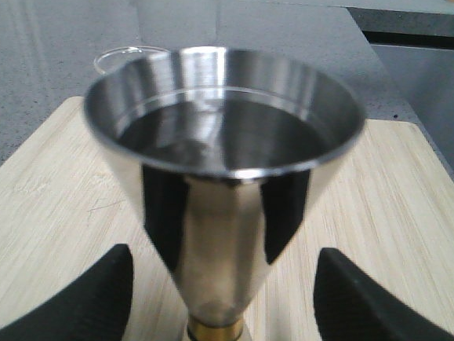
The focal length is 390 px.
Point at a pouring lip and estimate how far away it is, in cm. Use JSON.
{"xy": [253, 174], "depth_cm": 5.4}
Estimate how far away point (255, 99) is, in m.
0.09
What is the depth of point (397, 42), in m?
0.71
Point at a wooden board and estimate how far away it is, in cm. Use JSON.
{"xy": [52, 210], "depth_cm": 20.9}
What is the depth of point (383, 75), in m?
0.43
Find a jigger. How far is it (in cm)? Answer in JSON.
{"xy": [223, 141], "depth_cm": 8.7}
